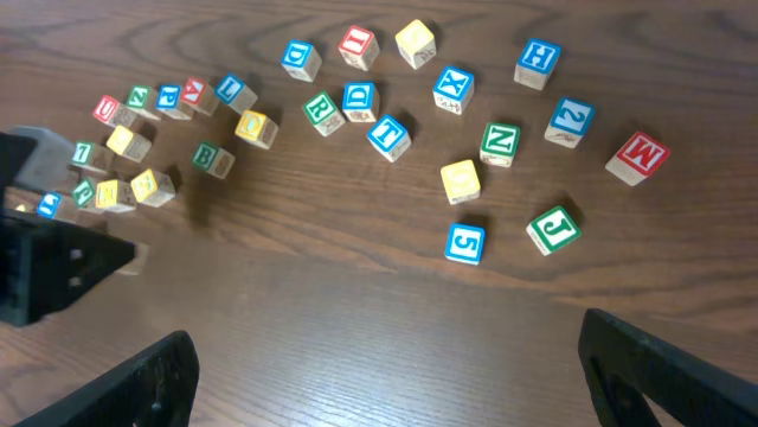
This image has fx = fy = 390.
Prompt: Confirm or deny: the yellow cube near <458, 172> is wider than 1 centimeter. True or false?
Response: true

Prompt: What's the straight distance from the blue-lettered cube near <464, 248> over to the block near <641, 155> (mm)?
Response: 165 millimeters

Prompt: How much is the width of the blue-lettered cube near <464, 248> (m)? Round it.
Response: 0.03 meters

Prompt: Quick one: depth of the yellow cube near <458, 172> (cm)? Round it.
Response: 35 centimeters

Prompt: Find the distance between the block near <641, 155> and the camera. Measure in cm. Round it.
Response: 32 centimeters

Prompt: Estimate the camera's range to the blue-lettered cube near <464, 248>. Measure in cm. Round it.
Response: 34 centimeters

